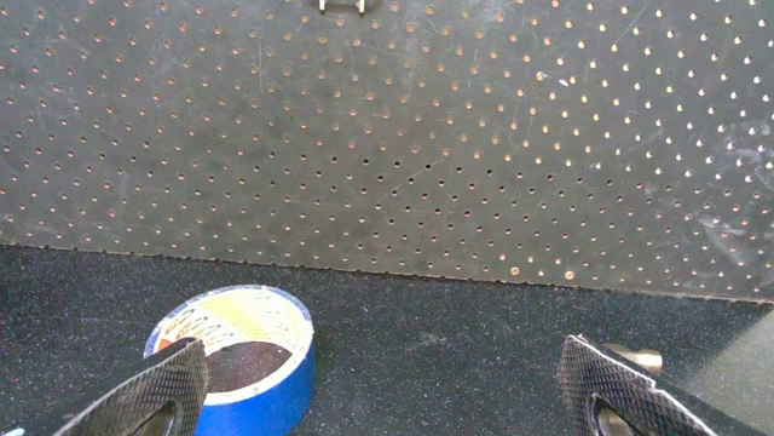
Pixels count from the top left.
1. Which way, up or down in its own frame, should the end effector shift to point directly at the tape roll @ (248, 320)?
down
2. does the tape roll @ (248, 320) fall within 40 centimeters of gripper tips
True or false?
true
